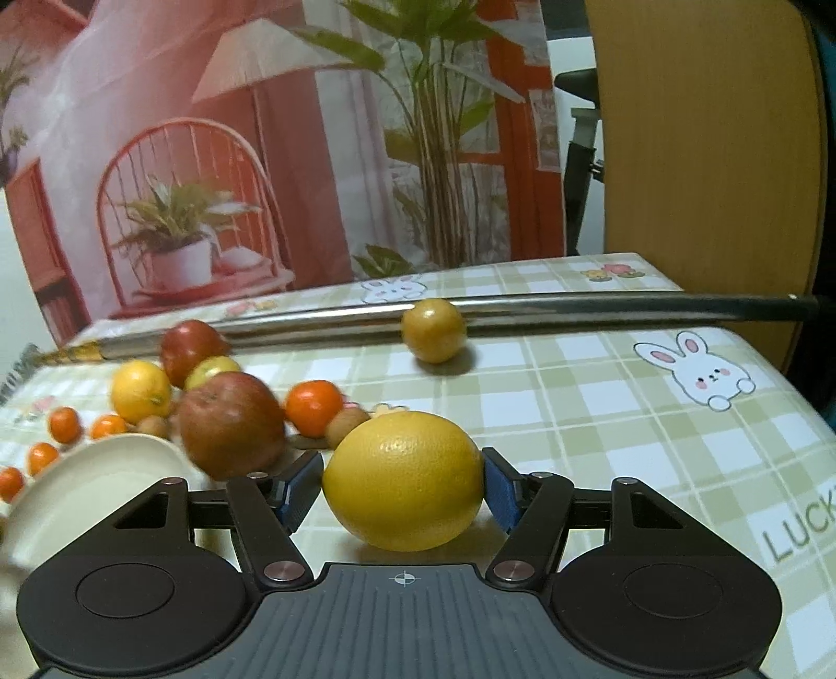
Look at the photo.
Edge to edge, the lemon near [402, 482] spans 54mm.
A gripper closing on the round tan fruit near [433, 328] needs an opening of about 43mm.
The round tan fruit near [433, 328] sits 267mm from the camera.
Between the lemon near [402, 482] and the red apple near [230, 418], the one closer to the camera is the lemon.
